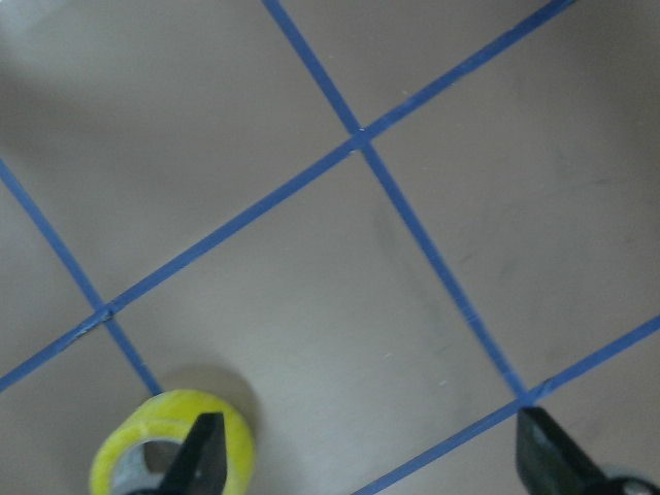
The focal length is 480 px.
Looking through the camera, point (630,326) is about 14.1 inches away.
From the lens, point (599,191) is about 13.6 inches away.
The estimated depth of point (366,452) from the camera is 15.0 inches.
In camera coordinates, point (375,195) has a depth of 14.0 inches.
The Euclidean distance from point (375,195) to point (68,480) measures 13.8 inches.
